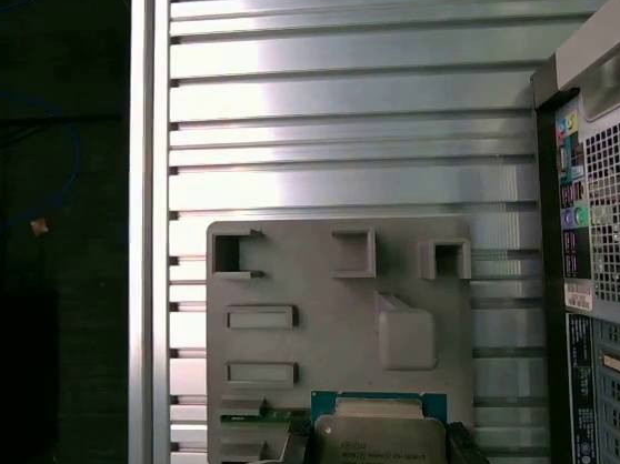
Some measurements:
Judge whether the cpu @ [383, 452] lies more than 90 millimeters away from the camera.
yes
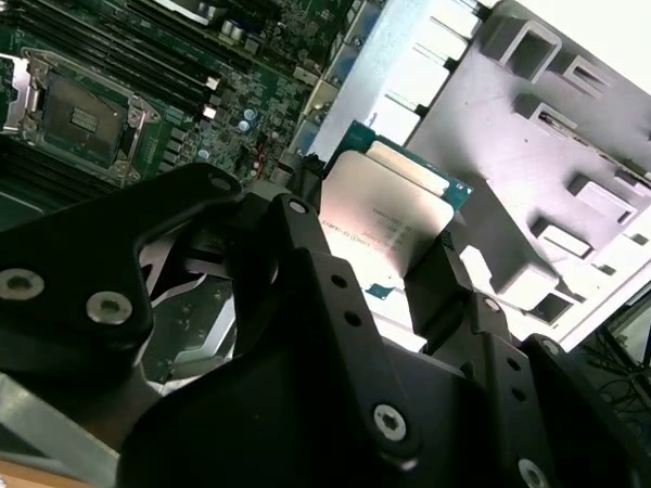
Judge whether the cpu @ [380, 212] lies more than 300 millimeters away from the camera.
no
